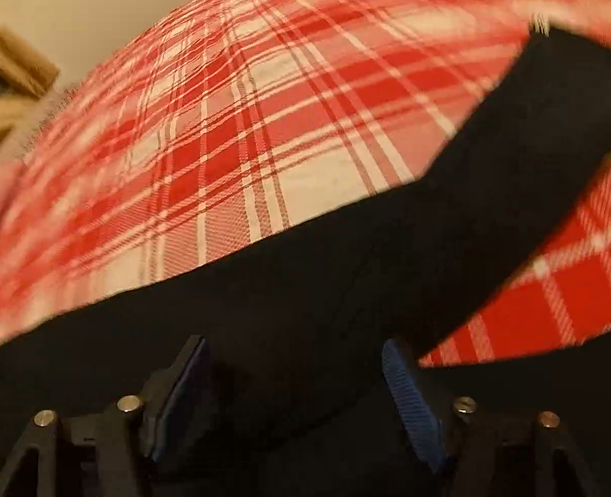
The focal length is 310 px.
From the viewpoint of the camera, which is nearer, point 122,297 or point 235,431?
point 235,431

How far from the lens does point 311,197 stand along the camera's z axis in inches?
6.63

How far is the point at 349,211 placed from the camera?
0.506 feet

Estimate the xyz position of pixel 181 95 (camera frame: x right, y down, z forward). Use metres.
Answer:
(-0.148, -0.188, 0.327)

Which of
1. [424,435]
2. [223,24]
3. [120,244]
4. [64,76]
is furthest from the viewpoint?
[64,76]

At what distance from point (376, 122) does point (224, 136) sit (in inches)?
4.90

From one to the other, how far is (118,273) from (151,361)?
92 millimetres

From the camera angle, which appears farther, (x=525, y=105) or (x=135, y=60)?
(x=135, y=60)

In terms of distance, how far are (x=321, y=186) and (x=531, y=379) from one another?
0.457 ft

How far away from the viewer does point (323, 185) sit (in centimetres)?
16.9

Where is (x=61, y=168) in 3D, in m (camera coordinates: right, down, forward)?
(-0.429, -0.146, 0.416)

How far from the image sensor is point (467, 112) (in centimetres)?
15.7

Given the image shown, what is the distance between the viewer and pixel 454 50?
19.0cm

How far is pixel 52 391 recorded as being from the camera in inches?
6.62

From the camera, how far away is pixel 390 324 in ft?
0.40

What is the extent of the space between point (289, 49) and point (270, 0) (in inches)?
10.46

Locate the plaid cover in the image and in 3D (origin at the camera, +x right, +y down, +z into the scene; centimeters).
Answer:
[240, 138], at (-4.9, -8.4, 22.5)

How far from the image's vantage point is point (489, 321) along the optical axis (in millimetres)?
108

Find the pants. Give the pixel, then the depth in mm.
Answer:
[342, 274], 140 mm
